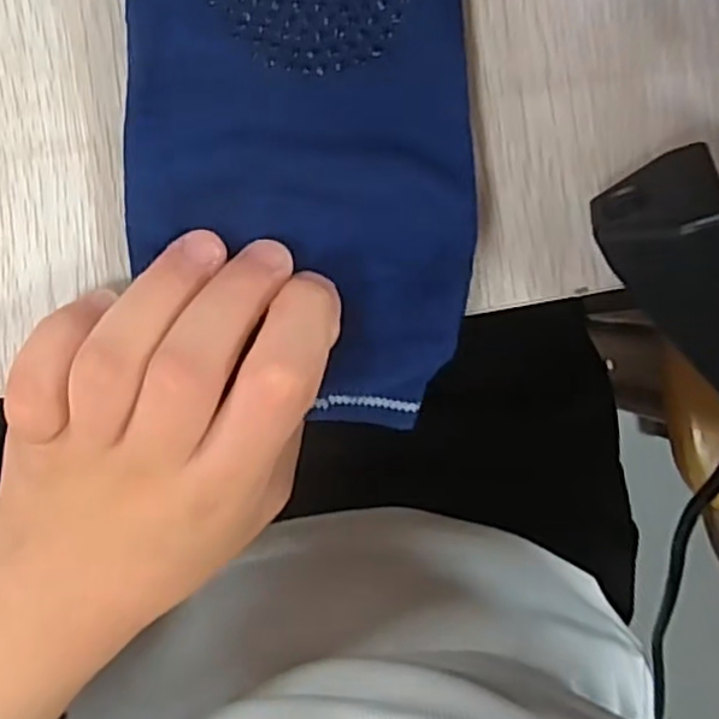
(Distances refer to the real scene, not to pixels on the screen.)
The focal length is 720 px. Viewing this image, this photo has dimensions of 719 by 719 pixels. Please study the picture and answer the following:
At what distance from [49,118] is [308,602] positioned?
229 millimetres

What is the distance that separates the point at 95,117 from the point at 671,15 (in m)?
0.162

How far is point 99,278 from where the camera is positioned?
17.6cm

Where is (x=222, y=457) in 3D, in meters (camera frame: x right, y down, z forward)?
(-0.033, 0.022, 0.171)

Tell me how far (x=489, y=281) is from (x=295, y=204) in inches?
2.38

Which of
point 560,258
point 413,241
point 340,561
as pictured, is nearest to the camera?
point 413,241

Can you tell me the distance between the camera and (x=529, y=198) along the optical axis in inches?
8.06

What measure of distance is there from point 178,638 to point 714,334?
0.774 feet

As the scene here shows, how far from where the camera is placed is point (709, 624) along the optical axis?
60.5 cm

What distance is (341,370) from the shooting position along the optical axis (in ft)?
0.619

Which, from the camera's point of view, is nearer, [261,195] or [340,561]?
[261,195]

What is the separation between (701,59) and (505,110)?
0.060 metres

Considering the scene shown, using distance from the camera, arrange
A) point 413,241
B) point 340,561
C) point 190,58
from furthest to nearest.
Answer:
point 340,561 → point 413,241 → point 190,58

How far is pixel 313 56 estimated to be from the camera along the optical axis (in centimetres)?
17.5

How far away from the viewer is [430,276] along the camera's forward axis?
18.7 cm

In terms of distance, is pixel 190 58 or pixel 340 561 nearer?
pixel 190 58

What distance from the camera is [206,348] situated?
159 millimetres

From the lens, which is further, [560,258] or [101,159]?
[560,258]

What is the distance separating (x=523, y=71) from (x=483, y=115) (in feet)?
0.055

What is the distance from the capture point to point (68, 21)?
16.4 centimetres

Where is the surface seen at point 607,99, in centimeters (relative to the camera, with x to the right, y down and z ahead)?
(6.8, -7.4, 20.7)

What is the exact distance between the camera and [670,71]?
0.691 ft

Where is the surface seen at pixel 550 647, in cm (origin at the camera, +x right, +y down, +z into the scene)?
(7.8, 12.0, 34.7)
